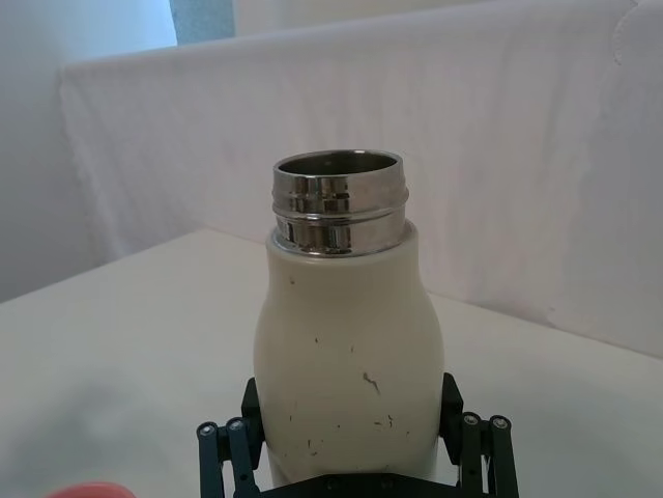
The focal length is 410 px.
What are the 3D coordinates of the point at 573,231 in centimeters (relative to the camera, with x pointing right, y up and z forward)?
(21.5, 2.1, 36.5)

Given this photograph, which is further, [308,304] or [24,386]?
[24,386]

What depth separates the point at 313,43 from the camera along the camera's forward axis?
0.455 meters

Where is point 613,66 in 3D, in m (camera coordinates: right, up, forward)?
(0.209, 0.142, 0.303)

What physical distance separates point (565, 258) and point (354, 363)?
33.2 cm

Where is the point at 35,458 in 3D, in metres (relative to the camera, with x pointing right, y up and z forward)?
(-0.224, -0.151, 0.302)

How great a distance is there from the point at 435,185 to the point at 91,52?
31.72 inches

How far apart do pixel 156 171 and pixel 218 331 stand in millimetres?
422

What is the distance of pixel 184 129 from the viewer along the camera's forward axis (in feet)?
2.106

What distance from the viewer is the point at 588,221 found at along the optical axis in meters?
0.353

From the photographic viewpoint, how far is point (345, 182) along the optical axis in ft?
0.362

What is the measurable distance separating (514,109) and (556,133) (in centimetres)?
4.1

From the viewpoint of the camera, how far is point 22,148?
2.573 feet

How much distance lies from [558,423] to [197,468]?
10.58 inches

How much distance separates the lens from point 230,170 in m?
0.618

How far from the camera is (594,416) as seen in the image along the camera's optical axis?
0.310 meters

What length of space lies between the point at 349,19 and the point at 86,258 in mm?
794

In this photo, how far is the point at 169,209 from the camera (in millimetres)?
766

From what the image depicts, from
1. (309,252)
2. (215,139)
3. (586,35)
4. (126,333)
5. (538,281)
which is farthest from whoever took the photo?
(215,139)

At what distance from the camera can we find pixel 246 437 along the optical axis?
14.4 centimetres

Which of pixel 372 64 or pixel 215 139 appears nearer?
pixel 372 64

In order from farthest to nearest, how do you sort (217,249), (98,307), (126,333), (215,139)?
(217,249) → (215,139) → (98,307) → (126,333)

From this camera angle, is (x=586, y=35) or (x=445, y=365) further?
(x=445, y=365)
